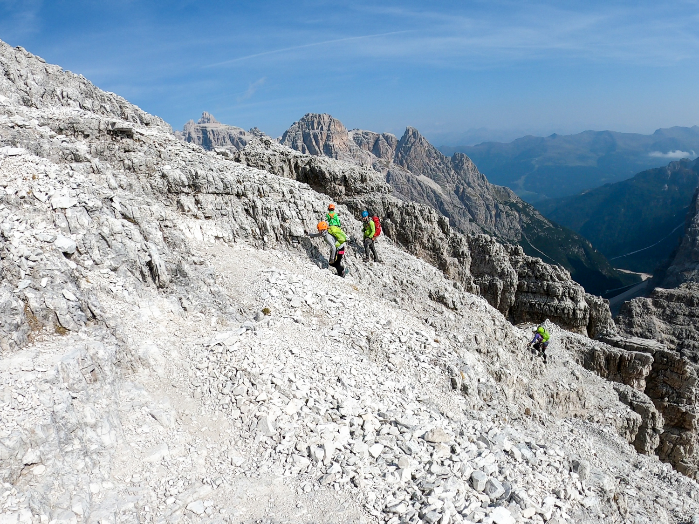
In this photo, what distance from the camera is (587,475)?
1390 cm

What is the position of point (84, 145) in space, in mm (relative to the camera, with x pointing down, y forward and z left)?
(-5476, 23796, 12308)

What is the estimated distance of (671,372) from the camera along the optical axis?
113 feet

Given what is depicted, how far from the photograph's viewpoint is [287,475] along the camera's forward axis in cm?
1228

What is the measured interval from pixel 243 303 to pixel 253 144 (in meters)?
20.4

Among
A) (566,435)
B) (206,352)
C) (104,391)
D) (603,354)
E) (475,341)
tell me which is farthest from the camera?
(603,354)

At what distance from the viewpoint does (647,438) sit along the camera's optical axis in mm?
29076

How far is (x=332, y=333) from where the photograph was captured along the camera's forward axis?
1879 cm

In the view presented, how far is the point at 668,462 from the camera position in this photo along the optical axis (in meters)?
31.5

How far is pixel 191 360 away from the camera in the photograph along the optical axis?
15678 millimetres

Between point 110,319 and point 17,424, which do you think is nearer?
point 17,424

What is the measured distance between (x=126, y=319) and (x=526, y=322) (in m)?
33.9

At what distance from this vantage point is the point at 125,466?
12.1 metres

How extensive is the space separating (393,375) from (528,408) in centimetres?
869

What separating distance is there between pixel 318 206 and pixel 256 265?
731cm

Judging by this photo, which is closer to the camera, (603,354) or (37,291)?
(37,291)

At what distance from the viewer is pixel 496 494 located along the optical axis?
11.9 meters

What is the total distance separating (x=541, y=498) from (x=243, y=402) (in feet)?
28.1

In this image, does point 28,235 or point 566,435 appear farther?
point 566,435

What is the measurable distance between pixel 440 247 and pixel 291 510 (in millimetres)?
29258

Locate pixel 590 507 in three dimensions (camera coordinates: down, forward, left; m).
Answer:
(6.84, 13.01, -6.71)

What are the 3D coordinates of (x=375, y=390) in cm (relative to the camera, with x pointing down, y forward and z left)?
(420, 1592, -88)

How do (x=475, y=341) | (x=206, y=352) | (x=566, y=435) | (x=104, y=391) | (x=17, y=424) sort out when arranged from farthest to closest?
(x=475, y=341), (x=566, y=435), (x=206, y=352), (x=104, y=391), (x=17, y=424)
